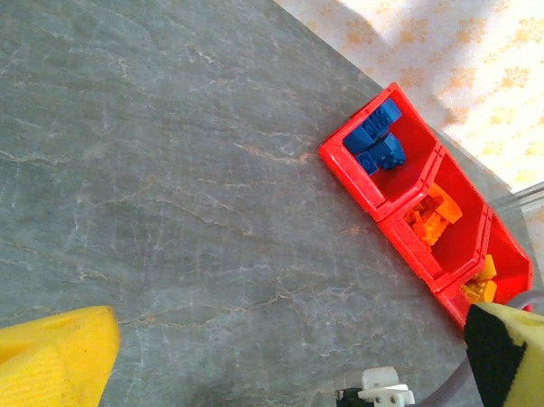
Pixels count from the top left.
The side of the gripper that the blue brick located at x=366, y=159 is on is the right.
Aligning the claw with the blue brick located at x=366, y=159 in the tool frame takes 107mm right and 104mm down.
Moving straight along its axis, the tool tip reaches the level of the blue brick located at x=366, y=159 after 399mm.
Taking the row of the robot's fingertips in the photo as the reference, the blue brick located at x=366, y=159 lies above it.
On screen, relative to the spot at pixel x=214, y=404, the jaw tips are higher.
